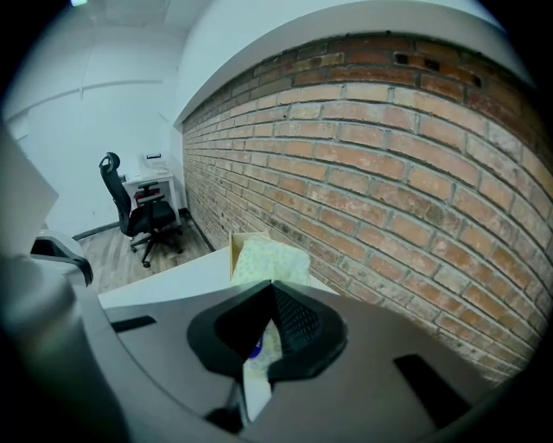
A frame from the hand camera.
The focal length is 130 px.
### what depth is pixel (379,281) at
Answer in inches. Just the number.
11.5

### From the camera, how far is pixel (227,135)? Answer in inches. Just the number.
25.2

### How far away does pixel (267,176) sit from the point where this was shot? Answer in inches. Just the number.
19.9

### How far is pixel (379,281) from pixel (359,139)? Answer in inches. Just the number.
15.1

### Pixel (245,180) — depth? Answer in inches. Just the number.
24.1

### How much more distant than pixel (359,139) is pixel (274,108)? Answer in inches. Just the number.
5.4

